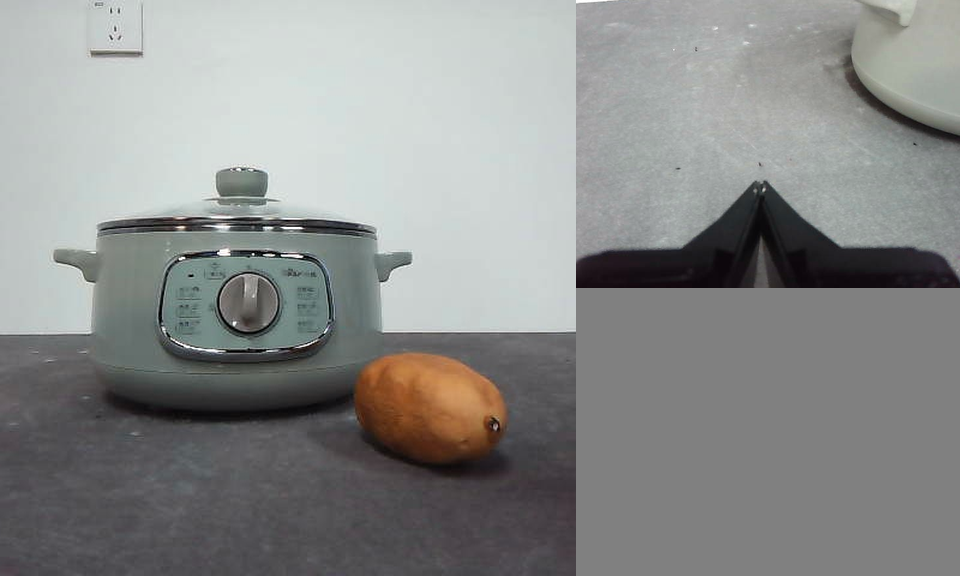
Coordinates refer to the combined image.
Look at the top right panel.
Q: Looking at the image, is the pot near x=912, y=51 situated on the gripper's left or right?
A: For the pot near x=912, y=51, it's right.
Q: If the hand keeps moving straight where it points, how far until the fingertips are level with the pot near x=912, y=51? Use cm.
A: It's 14.5 cm.
